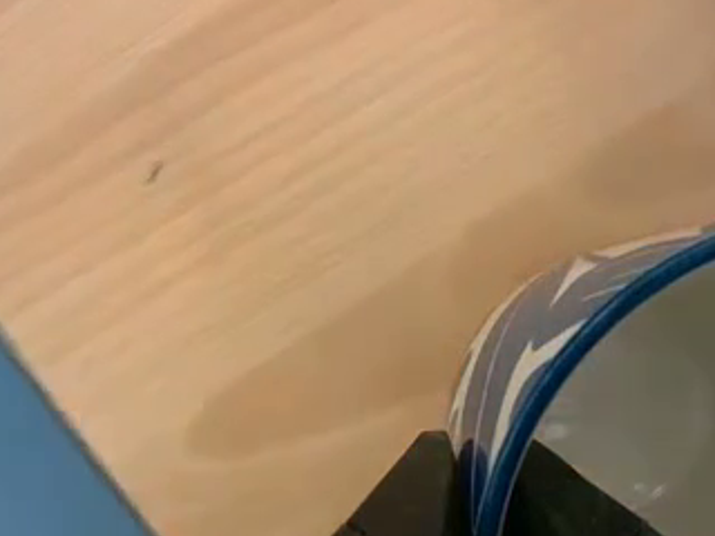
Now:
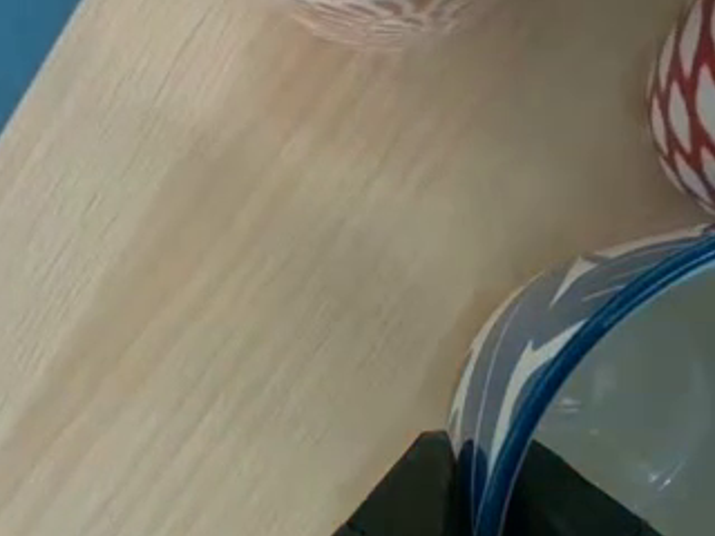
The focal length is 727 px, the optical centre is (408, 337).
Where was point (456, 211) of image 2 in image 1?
[699, 7]
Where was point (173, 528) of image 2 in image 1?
[304, 188]
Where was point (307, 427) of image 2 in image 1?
[471, 148]
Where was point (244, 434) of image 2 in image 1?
[412, 128]
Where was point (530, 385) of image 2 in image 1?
on the gripper
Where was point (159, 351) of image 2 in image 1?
[371, 13]
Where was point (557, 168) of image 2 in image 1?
out of view
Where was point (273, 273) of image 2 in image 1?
out of view
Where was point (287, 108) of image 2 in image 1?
out of view
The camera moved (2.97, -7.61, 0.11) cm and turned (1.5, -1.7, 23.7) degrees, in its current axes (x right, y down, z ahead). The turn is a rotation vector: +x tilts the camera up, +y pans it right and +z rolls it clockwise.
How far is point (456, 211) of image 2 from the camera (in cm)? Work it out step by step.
In image 1: (699, 7)
Lens distortion: small
Corrected for the turn = (699, 7) rotated by (-1.5, 1.7, -23.7) degrees = (566, -66)
Shift in y = -66 - 211 = -277 px
Pixels from centre = -66 - 337 = -403 px
Depth = (focal length · move down - pixels from centre · move ahead) / shift = (727 · (-7.61) - (-403) · 0.11) / (-277) = (-5532.47 - (-44.33)) / (-277) = -5488.14 / (-277) = 19.8 cm
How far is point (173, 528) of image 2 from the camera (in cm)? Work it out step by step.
In image 1: (304, 188)
Lens distortion: small
Corrected for the turn = (304, 188) rotated by (-1.5, 1.7, -23.7) degrees = (279, 257)
Shift in y = 257 - 528 = -271 px
Pixels from centre = 257 - 337 = -80 px
Depth = (focal length · move down - pixels from centre · move ahead) / shift = (727 · (-7.61) - (-80) · 0.11) / (-271) = (-5532.47 - (-8.8)) / (-271) = -5523.67 / (-271) = 20.4 cm
